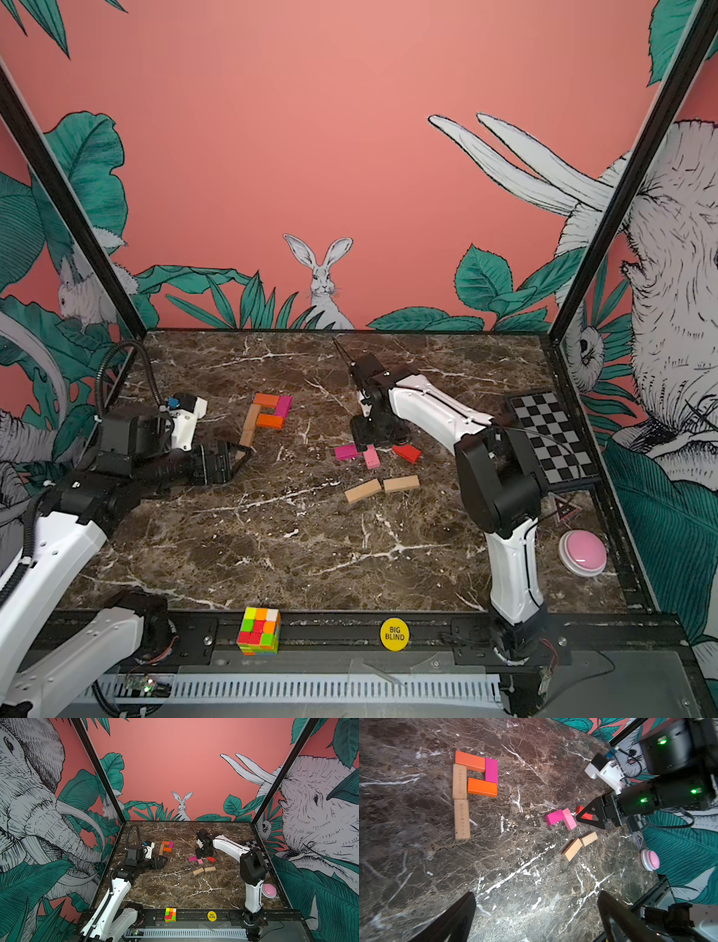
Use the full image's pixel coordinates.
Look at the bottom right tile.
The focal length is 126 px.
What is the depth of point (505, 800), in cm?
31.4
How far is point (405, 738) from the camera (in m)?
0.244
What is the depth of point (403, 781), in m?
0.226
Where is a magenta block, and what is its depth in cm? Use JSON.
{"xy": [492, 770], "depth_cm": 30.0}
